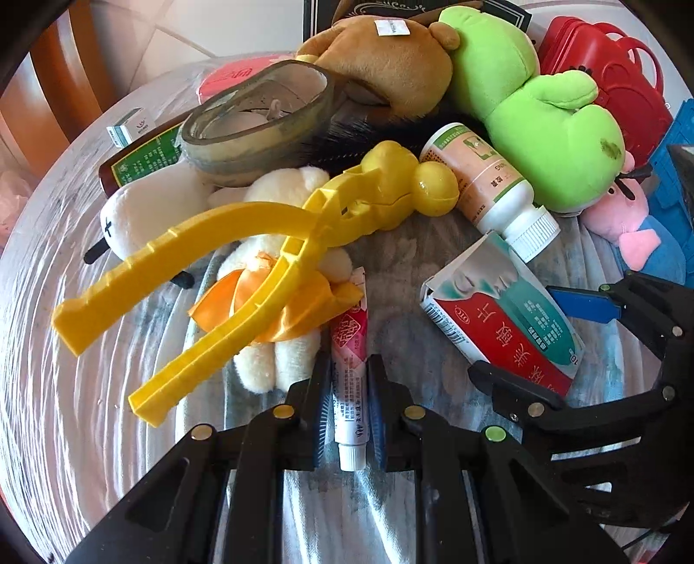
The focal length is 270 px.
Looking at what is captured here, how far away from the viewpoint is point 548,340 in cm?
9.5

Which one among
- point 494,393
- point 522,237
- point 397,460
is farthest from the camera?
point 522,237

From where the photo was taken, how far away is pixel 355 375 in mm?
109

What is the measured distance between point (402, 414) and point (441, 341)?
0.050 metres

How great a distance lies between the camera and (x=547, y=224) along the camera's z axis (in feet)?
0.349

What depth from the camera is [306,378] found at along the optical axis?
9.9 centimetres

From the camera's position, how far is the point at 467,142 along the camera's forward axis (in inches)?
4.57

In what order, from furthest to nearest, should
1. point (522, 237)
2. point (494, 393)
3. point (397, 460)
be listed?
point (522, 237) > point (494, 393) > point (397, 460)

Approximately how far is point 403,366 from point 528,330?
0.060 metres

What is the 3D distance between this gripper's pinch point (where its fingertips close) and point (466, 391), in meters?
0.061

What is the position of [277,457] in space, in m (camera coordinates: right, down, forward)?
(-0.019, 0.047, 0.064)

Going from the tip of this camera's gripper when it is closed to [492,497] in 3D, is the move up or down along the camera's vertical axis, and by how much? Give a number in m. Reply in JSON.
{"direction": "down", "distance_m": 0.019}

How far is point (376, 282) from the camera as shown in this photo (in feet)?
0.420

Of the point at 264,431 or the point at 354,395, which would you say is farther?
the point at 354,395

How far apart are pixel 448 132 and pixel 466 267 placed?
0.257 ft

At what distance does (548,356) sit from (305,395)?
105mm

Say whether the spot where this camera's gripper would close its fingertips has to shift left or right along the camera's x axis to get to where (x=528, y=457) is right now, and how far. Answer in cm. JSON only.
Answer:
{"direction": "right", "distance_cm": 5.5}

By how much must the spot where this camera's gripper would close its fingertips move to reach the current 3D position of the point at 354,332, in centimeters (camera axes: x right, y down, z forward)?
(0.4, -1.9, -2.0)

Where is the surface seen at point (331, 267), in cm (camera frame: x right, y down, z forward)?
(-0.6, -1.0, 10.2)

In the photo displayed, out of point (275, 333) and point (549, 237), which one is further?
point (549, 237)

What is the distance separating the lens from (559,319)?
97 mm

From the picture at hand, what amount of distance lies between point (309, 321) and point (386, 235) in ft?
0.231

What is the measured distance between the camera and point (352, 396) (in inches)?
4.14

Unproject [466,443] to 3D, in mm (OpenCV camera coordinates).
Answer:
(38, 47, 68)

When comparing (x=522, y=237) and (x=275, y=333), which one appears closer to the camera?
(x=275, y=333)

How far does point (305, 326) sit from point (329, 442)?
5.6 centimetres

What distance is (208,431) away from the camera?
2.70 inches
